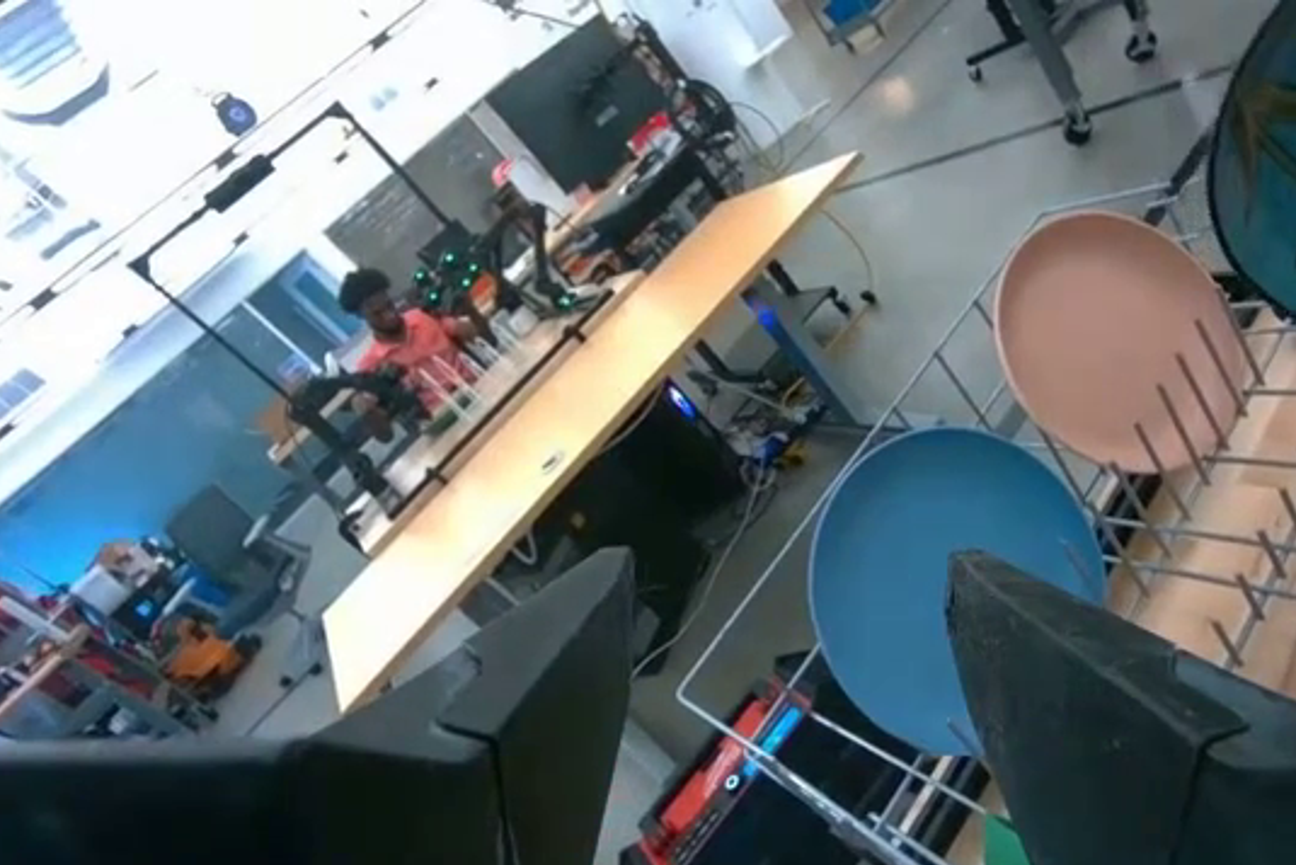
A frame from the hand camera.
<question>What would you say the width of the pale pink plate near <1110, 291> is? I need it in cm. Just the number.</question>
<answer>19.4</answer>
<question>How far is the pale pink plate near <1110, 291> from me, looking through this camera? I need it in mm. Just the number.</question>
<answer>574</answer>
